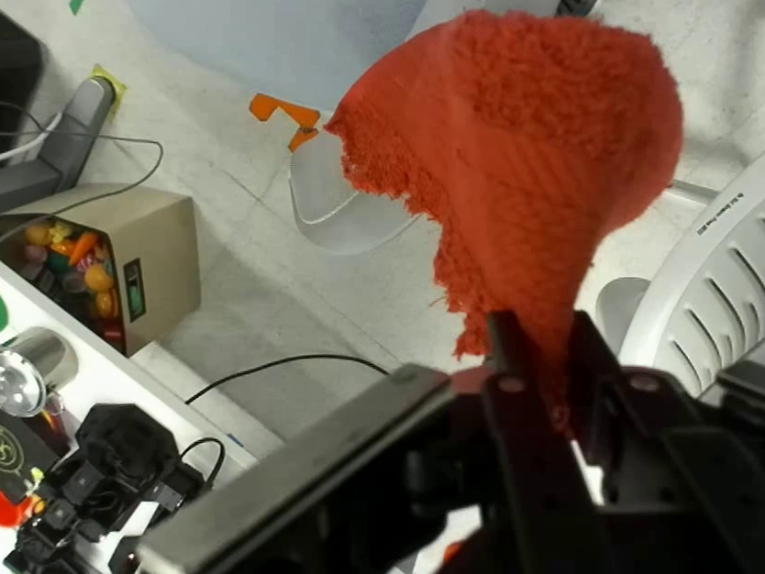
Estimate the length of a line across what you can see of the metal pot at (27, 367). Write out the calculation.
True size ≈ 8.1 cm
Edge pixels: (1, 346), (50, 393)
Size in the image = √((50 − 1)² + (393 − 346)²) = 68 px
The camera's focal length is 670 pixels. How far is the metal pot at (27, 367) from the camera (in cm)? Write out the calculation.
Depth = focal length × true size ÷ size in the image = 670 × 8.1 ÷ 68 = 79.8 cm
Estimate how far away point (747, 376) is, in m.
0.128
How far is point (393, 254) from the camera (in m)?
1.436
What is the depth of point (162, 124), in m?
1.447
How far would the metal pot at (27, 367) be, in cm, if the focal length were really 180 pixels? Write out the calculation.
Depth = focal length × true size ÷ size in the image = 180 × 8.1 ÷ 68 = 21.4 cm
